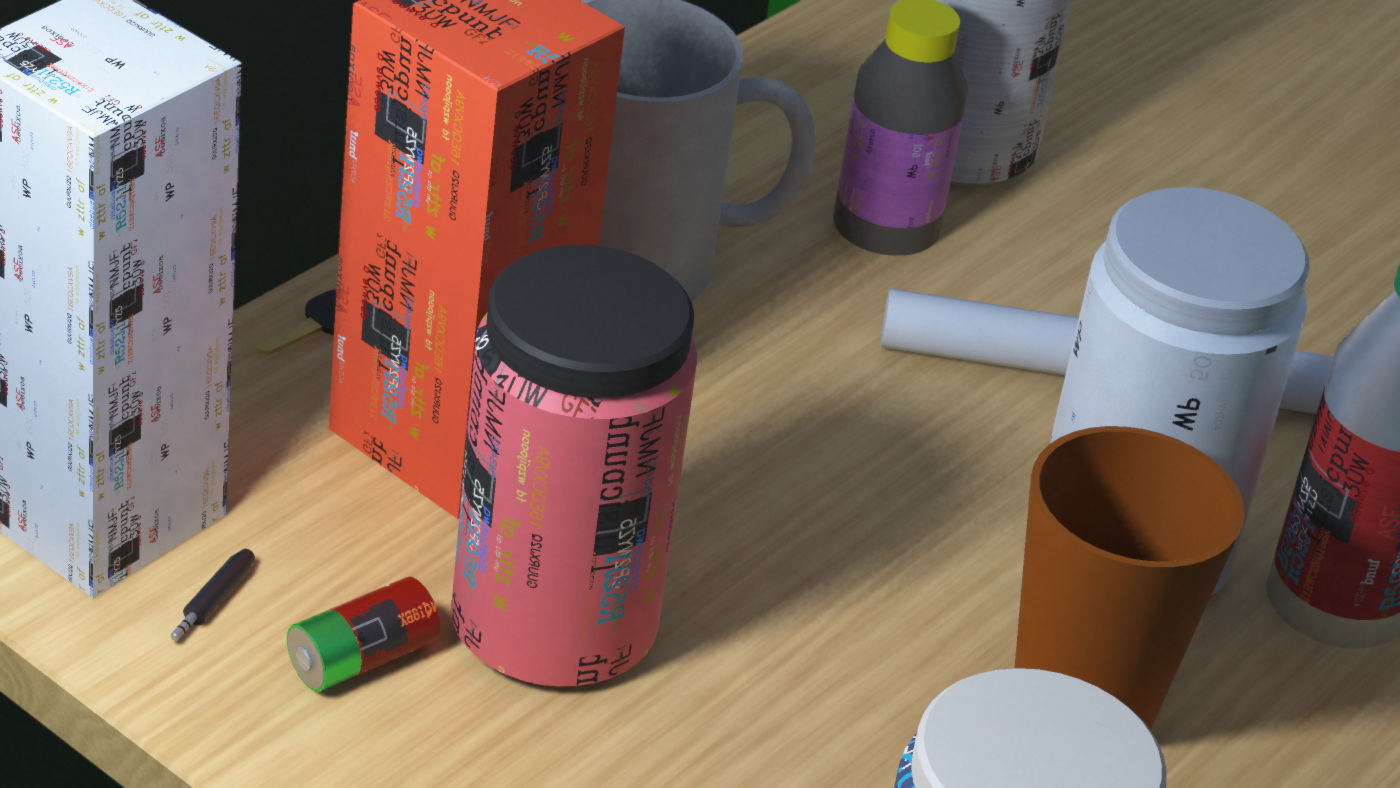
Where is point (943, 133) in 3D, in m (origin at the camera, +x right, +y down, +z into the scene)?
(0.104, -0.111, 1.412)

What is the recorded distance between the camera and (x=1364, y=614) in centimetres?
126.8

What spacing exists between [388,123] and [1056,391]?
333 mm

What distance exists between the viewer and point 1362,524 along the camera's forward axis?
124.2 centimetres

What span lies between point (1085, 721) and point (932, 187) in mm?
408

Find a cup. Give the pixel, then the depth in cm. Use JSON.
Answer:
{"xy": [1106, 594], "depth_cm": 115.7}

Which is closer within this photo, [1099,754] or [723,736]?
[1099,754]

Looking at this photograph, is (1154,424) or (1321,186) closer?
(1154,424)

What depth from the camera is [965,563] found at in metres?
1.29

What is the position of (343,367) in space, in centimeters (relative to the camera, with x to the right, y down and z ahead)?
(-13.8, -1.0, 128.6)

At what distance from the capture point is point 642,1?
1384 millimetres

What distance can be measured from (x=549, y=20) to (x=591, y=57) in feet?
0.07

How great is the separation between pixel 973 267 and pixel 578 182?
27.8cm

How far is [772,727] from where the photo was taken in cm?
120.9

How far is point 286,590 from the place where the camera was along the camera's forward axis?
1.24 meters

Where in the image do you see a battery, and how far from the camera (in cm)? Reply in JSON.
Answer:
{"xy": [363, 633], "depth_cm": 118.9}

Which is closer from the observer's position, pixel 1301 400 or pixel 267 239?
pixel 1301 400

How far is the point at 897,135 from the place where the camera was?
1408 mm

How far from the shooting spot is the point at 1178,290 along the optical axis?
3.904 ft
